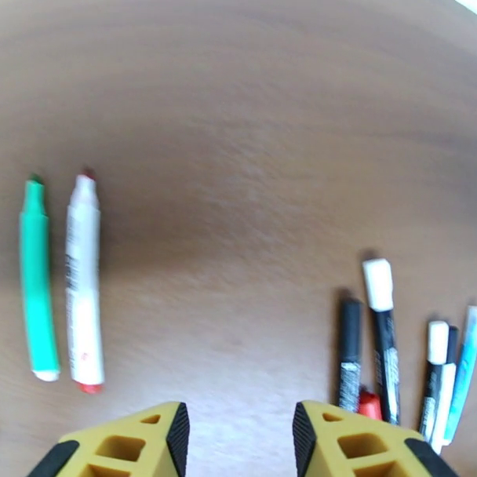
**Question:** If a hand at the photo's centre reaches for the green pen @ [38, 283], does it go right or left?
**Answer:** left

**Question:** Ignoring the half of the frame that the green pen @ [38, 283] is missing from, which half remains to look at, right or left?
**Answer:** left

